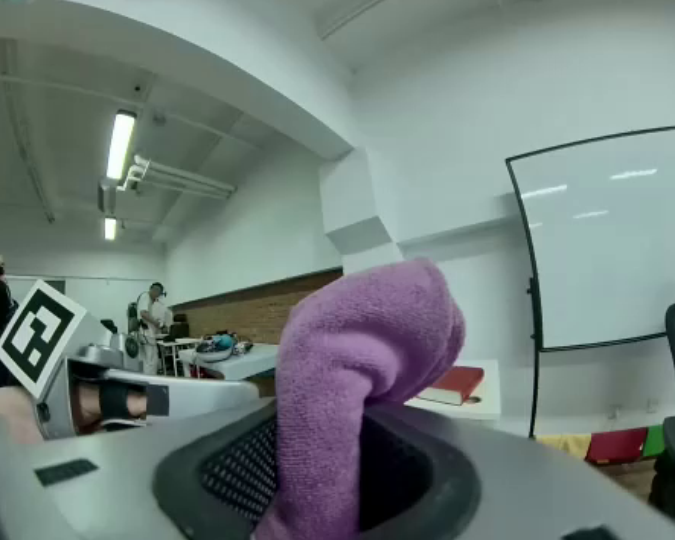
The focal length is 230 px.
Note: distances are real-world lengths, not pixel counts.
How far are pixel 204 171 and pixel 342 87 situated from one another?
2.160 meters

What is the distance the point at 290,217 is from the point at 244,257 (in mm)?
829

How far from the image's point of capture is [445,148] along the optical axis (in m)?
1.257

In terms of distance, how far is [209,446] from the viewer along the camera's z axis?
53mm

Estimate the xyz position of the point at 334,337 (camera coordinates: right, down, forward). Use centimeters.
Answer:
(-0.1, 2.6, 8.5)

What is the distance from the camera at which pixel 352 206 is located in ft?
4.619

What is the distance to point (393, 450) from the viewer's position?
65 millimetres

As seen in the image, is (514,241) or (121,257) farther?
(121,257)

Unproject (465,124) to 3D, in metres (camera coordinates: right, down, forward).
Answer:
(0.780, -0.882, 1.186)

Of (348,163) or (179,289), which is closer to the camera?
(348,163)

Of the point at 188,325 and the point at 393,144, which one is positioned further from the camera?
the point at 188,325

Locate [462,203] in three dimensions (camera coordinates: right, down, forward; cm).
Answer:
(69.7, -37.1, 118.8)

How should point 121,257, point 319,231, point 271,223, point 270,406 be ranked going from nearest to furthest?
point 270,406, point 319,231, point 271,223, point 121,257

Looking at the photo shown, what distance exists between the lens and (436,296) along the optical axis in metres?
0.093

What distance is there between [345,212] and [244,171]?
1.994 meters

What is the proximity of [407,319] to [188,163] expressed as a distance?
3.631m

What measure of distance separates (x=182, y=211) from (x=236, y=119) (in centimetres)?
238.1

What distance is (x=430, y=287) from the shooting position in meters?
0.094

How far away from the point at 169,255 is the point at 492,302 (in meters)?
5.834

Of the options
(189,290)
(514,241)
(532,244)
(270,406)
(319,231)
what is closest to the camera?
(270,406)

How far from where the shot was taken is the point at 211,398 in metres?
0.127

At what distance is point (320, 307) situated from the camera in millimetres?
94

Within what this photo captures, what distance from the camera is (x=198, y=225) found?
11.472ft
